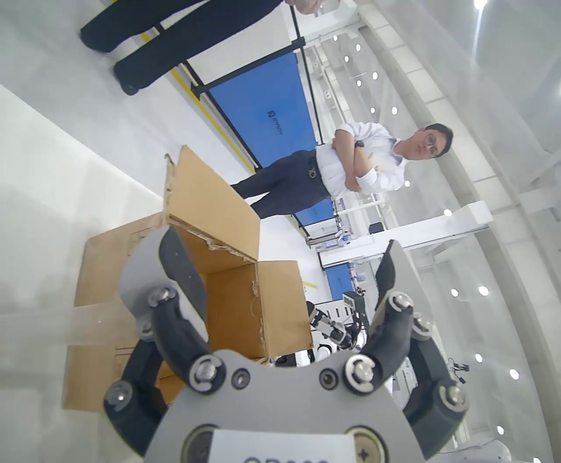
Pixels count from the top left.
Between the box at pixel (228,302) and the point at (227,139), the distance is 2526mm.
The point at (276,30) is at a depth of 1713mm.
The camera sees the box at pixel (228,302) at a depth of 545mm.
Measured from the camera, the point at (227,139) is 2601mm away.
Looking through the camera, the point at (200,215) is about 352mm away.
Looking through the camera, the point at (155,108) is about 1468mm away.
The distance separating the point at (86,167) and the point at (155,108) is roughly 1493mm.
